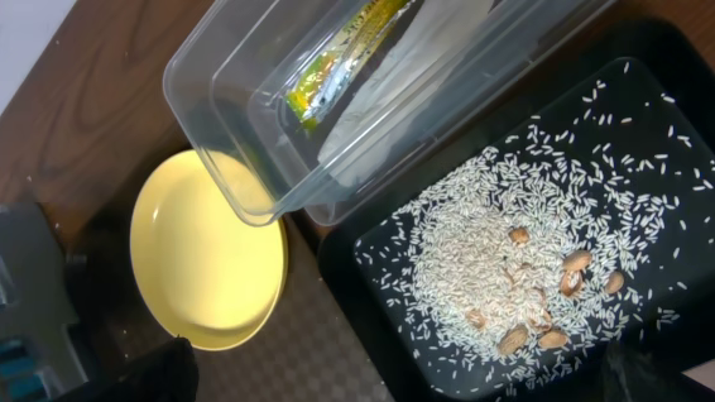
Judging by the photo, are the gripper fingertips left of the yellow plate at <210, 259> or right of it?
(a) right
(b) left
Answer: (a) right
in the photo, does the yellow plate at <210, 259> have to go down or up to get to the black tray at <713, 330>?
(a) down
(b) up
Answer: (a) down
In the wrist camera image, does the yellow plate at <210, 259> need to be moved right or left to be at the black tray at <713, 330>?
(a) left
(b) right
Answer: (b) right
Camera-relative depth: does the black tray at <713, 330> move closer or farther to get to the yellow plate at <210, 259>?
(a) closer
(b) farther
Answer: (b) farther
